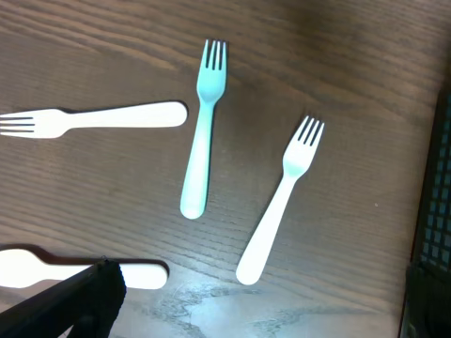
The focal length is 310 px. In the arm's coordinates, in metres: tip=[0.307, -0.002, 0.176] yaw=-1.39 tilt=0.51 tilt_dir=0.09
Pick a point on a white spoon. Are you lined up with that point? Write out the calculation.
White spoon: at (11, 268)
Spot straight below the gripper: (249, 216)
Gap right in the image ≈ -0.209 m
Gap up in the image ≈ -0.047 m
Image right, in the arm's axes = (cos(yaw), sin(yaw)) = (cos(-1.39), sin(-1.39)) = (0.180, -0.984)
Image up, in the arm's axes = (-sin(yaw), cos(yaw)) = (0.984, 0.180)
Move = gap right · image right + gap up · image up = -0.209 · (0.180, -0.984) + (-0.047) · (0.984, 0.180) = (-0.084, 0.197) m
New position = tip + move = (0.307, -0.002) + (-0.084, 0.197) = (0.223, 0.195) m
Length of the move = √((-0.084)² + 0.197²) = 0.214 m
Lined up (within 0.02 m)? 0.214 ≥ 0.02, so no
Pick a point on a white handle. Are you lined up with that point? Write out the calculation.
White handle: at (256, 253)
Spot straight below the gripper: (249, 216)
Gap right in the image ≈ 0.007 m
Gap up in the image ≈ -0.034 m
Image right, in the arm's axes = (cos(yaw), sin(yaw)) = (cos(-1.39), sin(-1.39)) = (0.180, -0.984)
Image up, in the arm's axes = (-sin(yaw), cos(yaw)) = (0.984, 0.180)
Move = gap right · image right + gap up · image up = 0.007 · (0.180, -0.984) + (-0.034) · (0.984, 0.180) = (-0.032, -0.013) m
New position = tip + move = (0.307, -0.002) + (-0.032, -0.013) = (0.275, -0.015) m
Length of the move = √((-0.032)² + (-0.013)²) = 0.035 m
Lined up (within 0.02 m)? 0.035 ≥ 0.02, so no
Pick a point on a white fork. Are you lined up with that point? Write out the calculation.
White fork: at (45, 123)
Spot straight below the gripper: (249, 216)
Gap right in the image ≈ -0.186 m
Gap up in the image ≈ 0.082 m
Image right, in the arm's axes = (cos(yaw), sin(yaw)) = (cos(-1.39), sin(-1.39)) = (0.180, -0.984)
Image up, in the arm's axes = (-sin(yaw), cos(yaw)) = (0.984, 0.180)
Move = gap right · image right + gap up · image up = -0.186 · (0.180, -0.984) + 0.082 · (0.984, 0.180) = (0.047, 0.198) m
New position = tip + move = (0.307, -0.002) + (0.047, 0.198) = (0.354, 0.196) m
Length of the move = √(0.047² + 0.198²) = 0.204 m
Lined up (within 0.02 m)? 0.204 ≥ 0.02, so no
